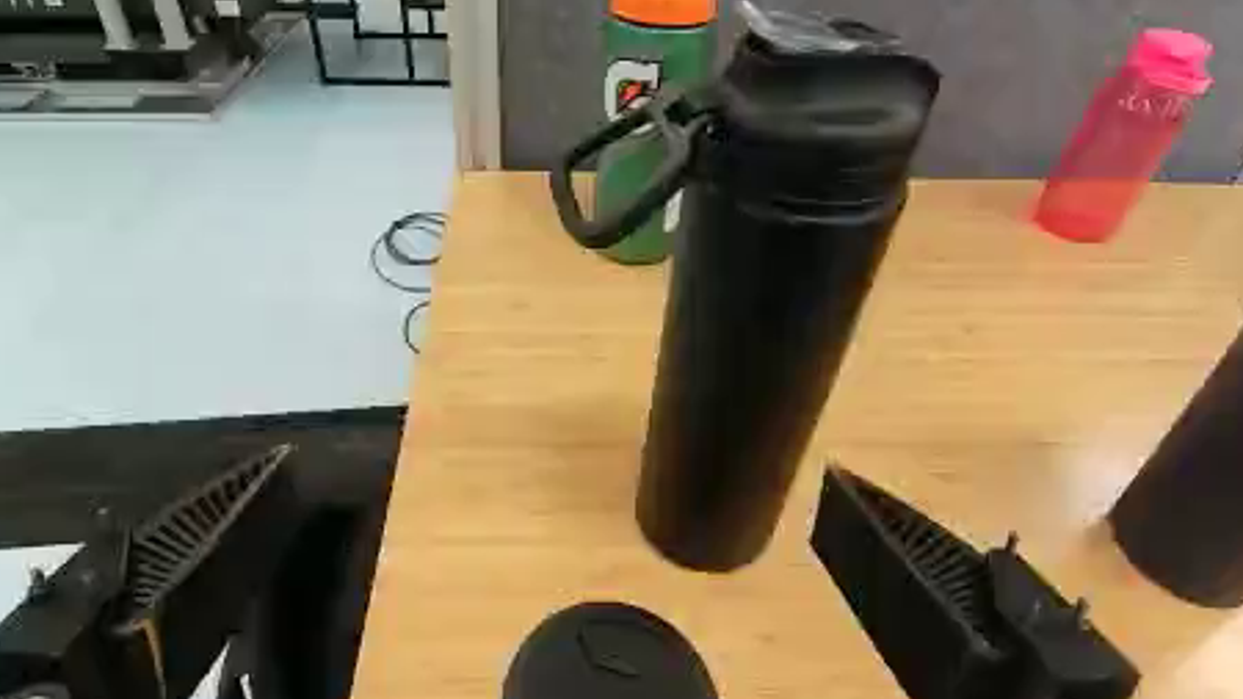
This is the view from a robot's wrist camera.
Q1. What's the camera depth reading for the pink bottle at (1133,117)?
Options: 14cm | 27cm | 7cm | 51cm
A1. 51cm

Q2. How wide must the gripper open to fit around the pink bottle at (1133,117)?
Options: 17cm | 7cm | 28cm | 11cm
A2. 7cm

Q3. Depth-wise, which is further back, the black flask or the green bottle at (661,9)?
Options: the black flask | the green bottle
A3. the green bottle

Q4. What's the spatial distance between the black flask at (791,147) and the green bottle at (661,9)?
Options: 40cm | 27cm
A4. 27cm

